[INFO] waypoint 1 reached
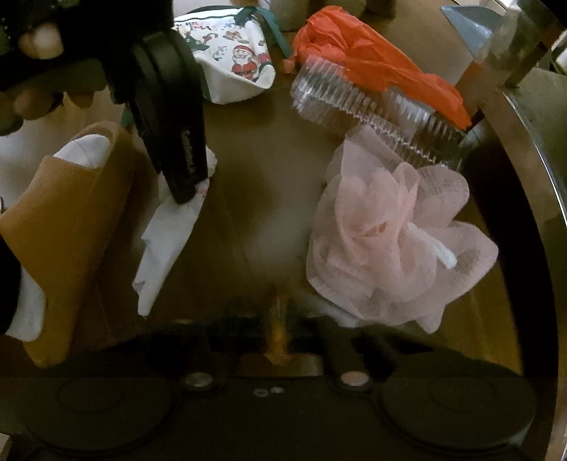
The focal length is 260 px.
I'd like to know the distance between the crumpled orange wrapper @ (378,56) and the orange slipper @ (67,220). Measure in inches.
approximately 11.6 inches

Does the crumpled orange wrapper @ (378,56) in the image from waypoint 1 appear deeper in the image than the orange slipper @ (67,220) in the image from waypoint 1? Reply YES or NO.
YES

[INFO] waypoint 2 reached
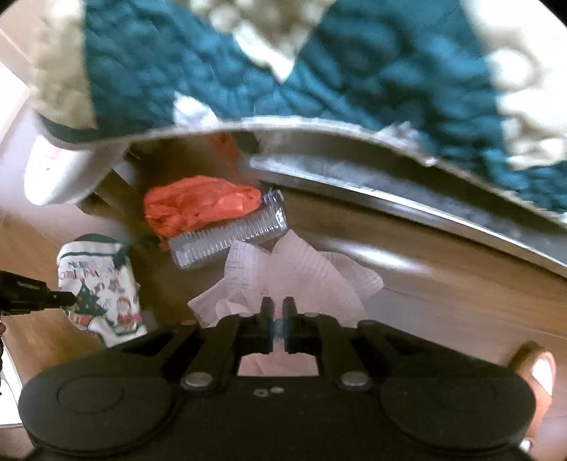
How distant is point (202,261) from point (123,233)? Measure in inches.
approximately 7.5 inches

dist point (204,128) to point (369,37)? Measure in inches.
approximately 5.1 inches

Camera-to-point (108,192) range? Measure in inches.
approximately 13.5 inches

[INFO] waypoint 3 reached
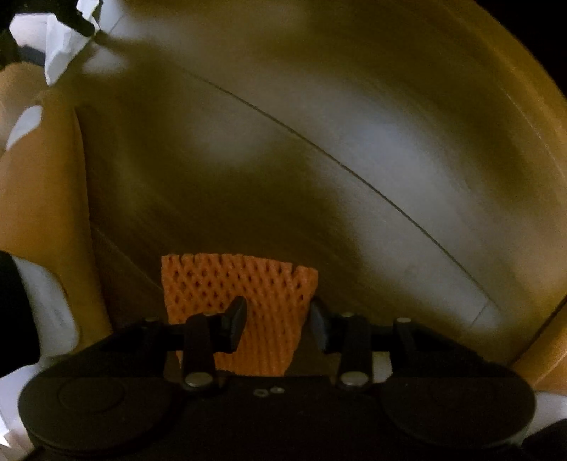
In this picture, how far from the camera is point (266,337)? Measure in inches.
approximately 5.5 inches

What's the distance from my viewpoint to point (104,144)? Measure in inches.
approximately 7.1 inches

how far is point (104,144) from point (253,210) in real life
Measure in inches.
approximately 5.8 inches

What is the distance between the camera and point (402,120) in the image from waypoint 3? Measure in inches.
approximately 6.2 inches

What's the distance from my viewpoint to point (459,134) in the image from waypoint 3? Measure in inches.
approximately 6.0 inches

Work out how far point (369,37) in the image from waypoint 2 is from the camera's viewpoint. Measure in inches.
approximately 2.9 inches

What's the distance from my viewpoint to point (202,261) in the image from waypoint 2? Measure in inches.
approximately 13.3 inches

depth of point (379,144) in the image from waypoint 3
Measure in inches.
approximately 6.4 inches

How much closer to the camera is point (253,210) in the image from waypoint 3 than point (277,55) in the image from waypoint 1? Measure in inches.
2.4 inches

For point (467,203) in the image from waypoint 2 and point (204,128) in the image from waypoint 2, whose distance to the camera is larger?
point (467,203) in the image from waypoint 2

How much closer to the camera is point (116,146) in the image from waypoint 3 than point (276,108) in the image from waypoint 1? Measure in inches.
1.9 inches

